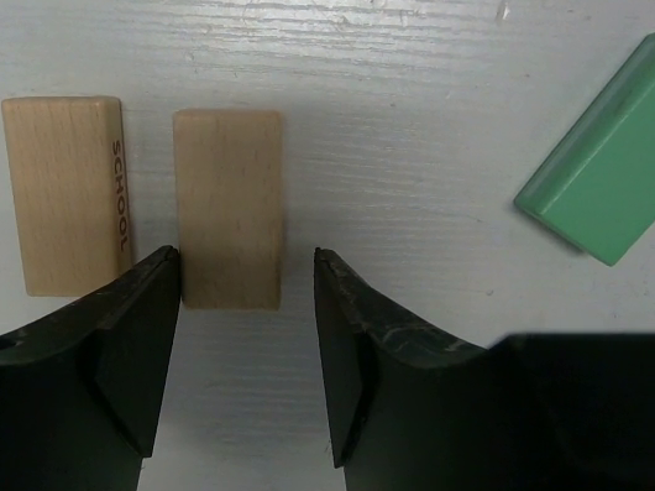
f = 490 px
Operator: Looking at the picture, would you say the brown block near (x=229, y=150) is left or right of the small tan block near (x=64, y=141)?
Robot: right
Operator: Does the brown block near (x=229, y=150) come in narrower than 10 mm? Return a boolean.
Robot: false
